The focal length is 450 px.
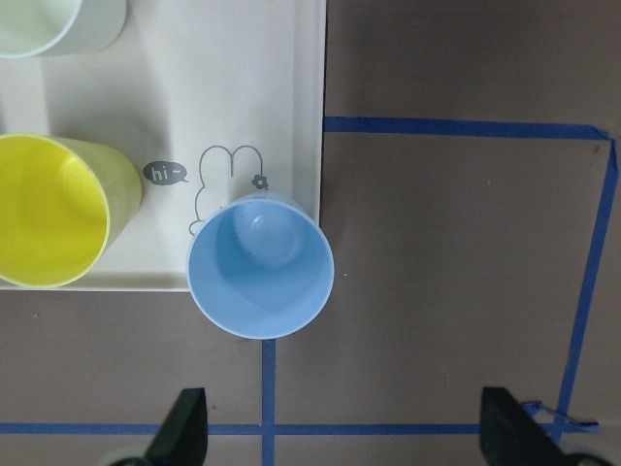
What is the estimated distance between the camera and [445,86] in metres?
0.29

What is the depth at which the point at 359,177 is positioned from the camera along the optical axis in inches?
12.15

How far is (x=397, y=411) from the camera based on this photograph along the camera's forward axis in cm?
36.1

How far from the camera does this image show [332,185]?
0.31m

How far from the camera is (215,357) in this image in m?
0.34

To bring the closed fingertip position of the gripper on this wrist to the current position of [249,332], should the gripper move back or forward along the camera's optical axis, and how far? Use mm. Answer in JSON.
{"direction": "forward", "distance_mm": 84}

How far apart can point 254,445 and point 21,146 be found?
0.27m

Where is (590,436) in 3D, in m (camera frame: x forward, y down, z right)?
(0.377, 0.170, 0.234)

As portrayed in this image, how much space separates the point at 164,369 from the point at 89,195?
14.0 centimetres

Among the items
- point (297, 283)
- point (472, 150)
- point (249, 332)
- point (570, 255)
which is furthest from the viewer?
point (570, 255)

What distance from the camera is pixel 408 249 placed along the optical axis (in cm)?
32.5

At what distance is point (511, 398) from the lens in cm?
13.5

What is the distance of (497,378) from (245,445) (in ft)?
0.68

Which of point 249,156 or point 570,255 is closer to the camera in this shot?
point 249,156

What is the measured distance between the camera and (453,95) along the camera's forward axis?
0.972ft

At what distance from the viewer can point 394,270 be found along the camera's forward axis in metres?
0.33

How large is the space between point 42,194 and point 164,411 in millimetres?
187

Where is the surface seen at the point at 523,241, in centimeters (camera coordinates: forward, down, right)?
(32.6, 0.5, 15.3)

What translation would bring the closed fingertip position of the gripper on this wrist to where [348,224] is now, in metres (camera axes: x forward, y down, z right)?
(0.157, -0.065, 0.013)

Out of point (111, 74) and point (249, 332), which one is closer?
point (249, 332)

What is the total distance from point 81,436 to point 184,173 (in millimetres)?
229

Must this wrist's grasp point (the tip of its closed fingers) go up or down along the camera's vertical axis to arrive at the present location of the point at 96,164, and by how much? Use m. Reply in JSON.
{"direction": "up", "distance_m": 0.093}

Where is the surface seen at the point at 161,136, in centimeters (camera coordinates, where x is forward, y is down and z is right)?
(29.4, -6.4, -9.9)

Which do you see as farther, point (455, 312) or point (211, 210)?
point (455, 312)

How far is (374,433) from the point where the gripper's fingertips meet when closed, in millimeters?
233

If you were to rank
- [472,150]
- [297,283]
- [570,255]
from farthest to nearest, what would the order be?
[570,255] > [472,150] > [297,283]

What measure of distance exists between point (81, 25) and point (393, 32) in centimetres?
17.8
